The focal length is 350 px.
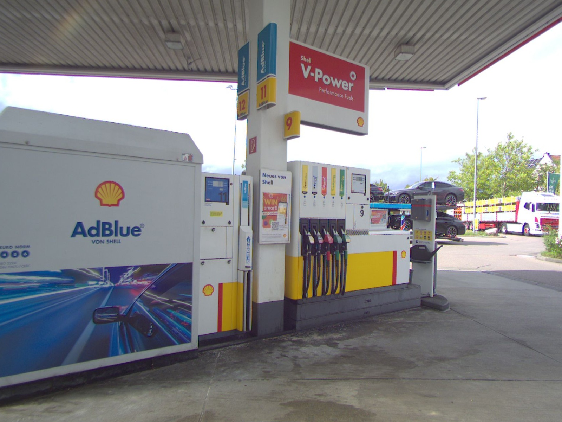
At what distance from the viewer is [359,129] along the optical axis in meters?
5.30

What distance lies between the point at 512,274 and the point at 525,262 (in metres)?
3.36

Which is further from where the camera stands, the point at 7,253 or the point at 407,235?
the point at 407,235

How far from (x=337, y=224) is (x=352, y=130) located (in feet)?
4.92

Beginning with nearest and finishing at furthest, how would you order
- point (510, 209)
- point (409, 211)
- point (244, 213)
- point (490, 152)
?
point (244, 213) < point (409, 211) < point (510, 209) < point (490, 152)

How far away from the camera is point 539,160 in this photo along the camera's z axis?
7051cm

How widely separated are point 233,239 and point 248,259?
0.43 m

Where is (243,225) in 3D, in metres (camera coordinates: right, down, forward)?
(-0.44, 0.16, 4.05)

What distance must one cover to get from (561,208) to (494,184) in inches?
1986

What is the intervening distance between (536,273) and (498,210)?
30688 millimetres

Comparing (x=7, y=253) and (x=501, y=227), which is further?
(x=501, y=227)

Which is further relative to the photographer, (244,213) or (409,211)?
(409,211)

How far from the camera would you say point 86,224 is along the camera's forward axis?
303 cm

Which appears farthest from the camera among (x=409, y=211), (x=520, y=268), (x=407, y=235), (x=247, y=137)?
(x=520, y=268)

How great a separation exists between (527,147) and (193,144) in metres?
69.6

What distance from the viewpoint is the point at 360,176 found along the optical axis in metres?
5.09

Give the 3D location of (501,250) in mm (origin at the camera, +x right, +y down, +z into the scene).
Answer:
(10764, 1851, 17047)

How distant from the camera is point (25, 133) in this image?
2.78 meters

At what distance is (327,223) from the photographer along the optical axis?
470 centimetres

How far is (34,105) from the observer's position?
274cm

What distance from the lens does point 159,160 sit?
3.38 metres

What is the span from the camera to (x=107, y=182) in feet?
10.3

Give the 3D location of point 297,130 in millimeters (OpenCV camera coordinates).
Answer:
(199, -935, 4232)
